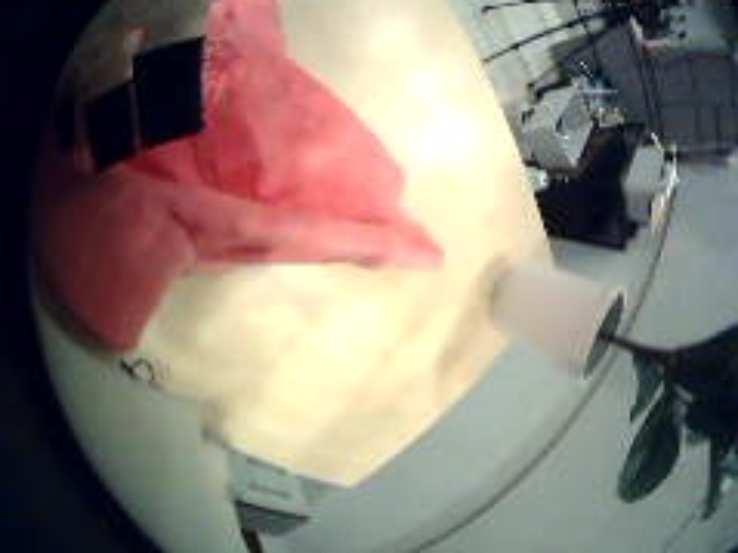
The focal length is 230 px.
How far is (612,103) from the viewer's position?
2.193ft

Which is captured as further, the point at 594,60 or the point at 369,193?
the point at 594,60

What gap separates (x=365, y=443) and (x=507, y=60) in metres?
1.887

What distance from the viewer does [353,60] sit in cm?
22.5

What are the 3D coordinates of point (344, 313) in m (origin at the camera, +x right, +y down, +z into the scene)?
(-0.036, 0.053, 0.341)

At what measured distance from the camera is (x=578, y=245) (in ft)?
2.954

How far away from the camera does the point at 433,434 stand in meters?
0.860

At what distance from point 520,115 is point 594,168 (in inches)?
23.47

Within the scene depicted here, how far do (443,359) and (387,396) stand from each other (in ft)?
0.412

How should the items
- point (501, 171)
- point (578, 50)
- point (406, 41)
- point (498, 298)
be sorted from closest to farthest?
1. point (406, 41)
2. point (501, 171)
3. point (498, 298)
4. point (578, 50)

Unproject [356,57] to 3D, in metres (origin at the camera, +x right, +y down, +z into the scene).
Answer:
(-0.039, -0.274, 0.224)

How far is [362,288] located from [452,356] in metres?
0.240

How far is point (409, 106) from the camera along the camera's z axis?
26.2 centimetres

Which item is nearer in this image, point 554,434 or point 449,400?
point 449,400

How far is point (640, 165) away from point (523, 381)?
42.67 inches

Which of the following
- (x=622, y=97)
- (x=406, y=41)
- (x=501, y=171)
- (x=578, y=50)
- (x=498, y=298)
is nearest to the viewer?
(x=406, y=41)

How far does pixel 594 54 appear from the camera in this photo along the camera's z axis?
1.813ft

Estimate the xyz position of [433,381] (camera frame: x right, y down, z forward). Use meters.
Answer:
(0.117, 0.214, 0.440)

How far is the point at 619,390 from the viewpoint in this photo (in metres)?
0.446

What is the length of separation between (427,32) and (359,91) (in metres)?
0.154

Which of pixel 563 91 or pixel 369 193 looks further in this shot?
pixel 563 91

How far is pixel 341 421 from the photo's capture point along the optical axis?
40.8 cm

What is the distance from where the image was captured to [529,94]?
95.5 centimetres
